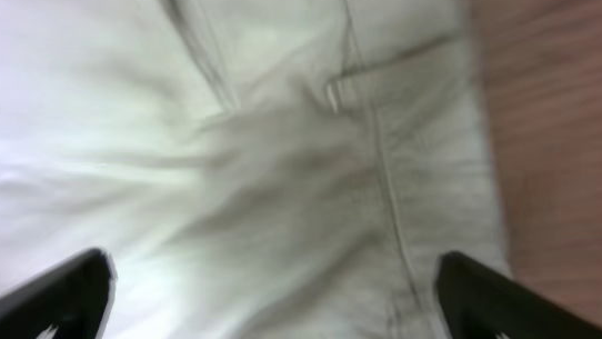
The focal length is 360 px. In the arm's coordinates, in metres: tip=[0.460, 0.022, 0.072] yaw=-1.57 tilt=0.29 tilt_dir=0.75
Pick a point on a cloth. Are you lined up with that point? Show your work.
Cloth: at (201, 110)
Spot straight below the gripper: (305, 182)
Error right in the picture ≈ -0.049 m
Error up in the picture ≈ 0.031 m
Picture right, in the arm's axes = (cos(yaw), sin(yaw)) = (cos(-1.57), sin(-1.57)) = (0.001, -1.000)
Picture up, in the arm's axes = (-sin(yaw), cos(yaw)) = (1.000, 0.001)
Move = error right × picture right + error up × picture up = -0.049 × (0.001, -1.000) + 0.031 × (1.000, 0.001) = (0.031, 0.049) m
Target = tip + move = (0.460, 0.022) + (0.031, 0.049) = (0.491, 0.071) m
Distance to move = √(0.031² + 0.049²) = 0.058 m
Lined up (within 0.02 m)? 0.058 ≥ 0.02, so no
